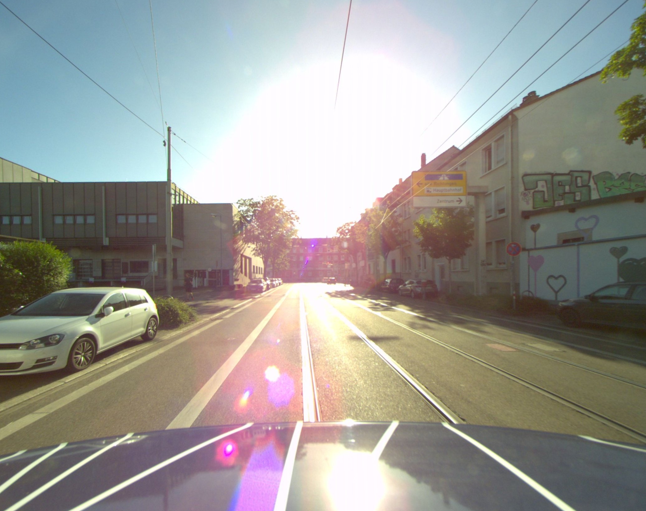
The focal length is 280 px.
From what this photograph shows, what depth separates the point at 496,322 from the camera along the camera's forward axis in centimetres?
1120

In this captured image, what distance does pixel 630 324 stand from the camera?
7.79 metres

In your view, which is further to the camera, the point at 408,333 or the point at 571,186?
the point at 571,186

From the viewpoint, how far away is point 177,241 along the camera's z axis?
3542cm

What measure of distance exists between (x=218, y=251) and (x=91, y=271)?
69.5 feet

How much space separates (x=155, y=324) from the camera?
24.4 feet

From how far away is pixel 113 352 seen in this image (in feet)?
18.2

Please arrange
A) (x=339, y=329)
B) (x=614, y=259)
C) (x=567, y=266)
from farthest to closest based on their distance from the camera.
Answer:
(x=567, y=266) → (x=614, y=259) → (x=339, y=329)

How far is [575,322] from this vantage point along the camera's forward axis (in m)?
9.28

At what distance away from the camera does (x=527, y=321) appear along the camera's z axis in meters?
11.4

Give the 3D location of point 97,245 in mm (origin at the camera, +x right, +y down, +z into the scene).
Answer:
(-28293, -1243, 33099)

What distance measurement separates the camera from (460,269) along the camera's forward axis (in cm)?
2250

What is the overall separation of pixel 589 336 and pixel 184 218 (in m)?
40.3

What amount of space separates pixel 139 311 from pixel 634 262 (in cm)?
1659

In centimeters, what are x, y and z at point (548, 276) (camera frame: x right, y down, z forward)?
(1089, 111, 1479)

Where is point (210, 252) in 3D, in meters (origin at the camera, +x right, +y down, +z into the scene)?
(-15.79, -0.34, 37.88)

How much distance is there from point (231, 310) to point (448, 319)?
34.7 feet

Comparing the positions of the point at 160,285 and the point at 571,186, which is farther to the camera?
the point at 160,285

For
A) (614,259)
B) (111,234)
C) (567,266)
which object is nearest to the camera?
(614,259)

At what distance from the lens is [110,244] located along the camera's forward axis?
1311 inches

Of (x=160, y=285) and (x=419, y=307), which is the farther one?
(x=160, y=285)

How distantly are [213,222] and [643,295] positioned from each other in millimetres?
38729

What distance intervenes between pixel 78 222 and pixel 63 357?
49253 millimetres
